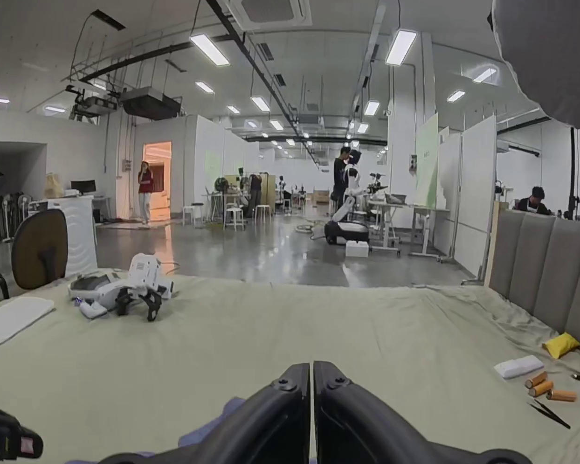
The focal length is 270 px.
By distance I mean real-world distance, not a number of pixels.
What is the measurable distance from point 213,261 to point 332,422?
131.09 inches

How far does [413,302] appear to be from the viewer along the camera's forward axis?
84.3 cm

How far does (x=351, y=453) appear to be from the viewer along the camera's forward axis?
6.0 cm

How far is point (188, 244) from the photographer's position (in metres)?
4.17

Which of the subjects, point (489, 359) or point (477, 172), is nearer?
point (489, 359)

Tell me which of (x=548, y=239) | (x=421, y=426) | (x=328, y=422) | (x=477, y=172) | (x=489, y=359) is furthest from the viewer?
(x=477, y=172)

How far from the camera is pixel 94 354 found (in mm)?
494

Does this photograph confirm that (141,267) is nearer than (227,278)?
Yes

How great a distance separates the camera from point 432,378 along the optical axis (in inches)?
17.54

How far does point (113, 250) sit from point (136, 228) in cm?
202.3

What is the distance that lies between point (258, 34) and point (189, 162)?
379.1cm

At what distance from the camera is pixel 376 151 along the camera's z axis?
6.90m

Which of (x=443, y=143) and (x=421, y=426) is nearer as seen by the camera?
(x=421, y=426)

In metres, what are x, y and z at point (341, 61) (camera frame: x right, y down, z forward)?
(1.246, -4.563, 6.078)

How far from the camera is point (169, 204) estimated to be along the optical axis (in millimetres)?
6990

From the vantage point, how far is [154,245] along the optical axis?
160.92 inches

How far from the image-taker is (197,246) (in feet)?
13.03

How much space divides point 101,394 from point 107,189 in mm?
7777

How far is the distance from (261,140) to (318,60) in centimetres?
275.2

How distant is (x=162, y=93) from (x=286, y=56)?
343.9 cm

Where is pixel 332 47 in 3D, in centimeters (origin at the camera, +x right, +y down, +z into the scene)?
(96.5, -473.5, 568.4)

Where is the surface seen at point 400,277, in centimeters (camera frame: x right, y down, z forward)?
(118.2, 47.8, 263.8)

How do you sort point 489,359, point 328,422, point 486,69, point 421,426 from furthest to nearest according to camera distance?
point 486,69, point 489,359, point 421,426, point 328,422
